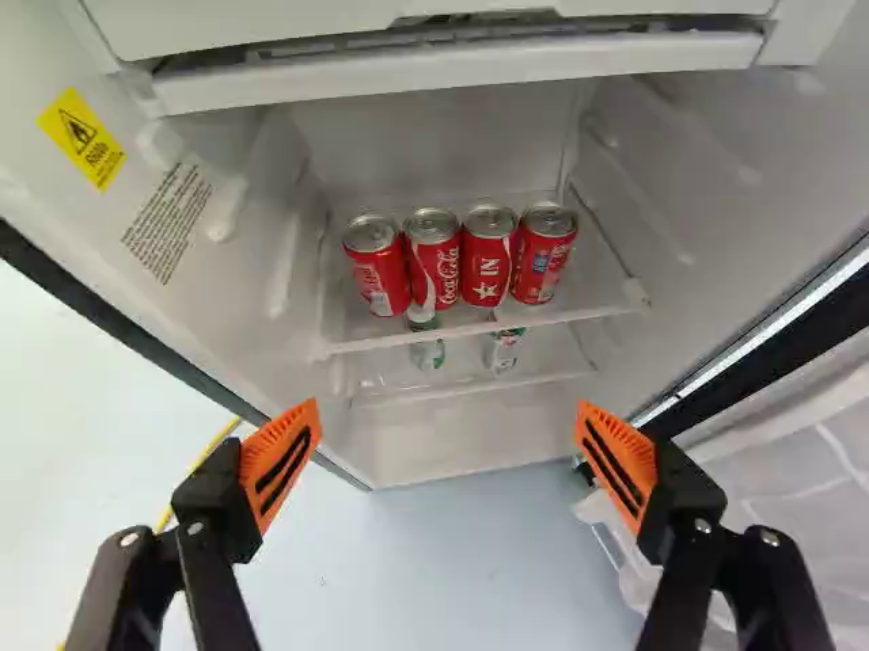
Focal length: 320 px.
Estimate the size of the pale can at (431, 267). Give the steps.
Real size ≈ 10.8 cm
Opposite edges: (431, 208), (431, 309)
Size in the image = 309 − 208 = 101 px
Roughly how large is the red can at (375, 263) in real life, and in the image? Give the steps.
Real size ≈ 10.7 cm
Opposite edges: (367, 215), (384, 315)
Size in the image = √((384 − 367)² + (315 − 215)²) = 101 px
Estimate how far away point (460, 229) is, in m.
0.319
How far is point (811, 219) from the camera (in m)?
0.208
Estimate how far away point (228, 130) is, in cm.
24.1
